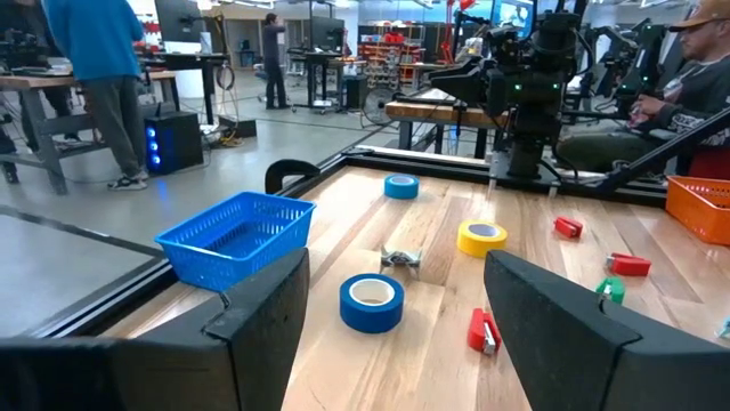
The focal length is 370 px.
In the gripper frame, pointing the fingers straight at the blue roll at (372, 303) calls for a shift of 6 mm to the left and 151 mm down.
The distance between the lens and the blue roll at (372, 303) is 358 mm.
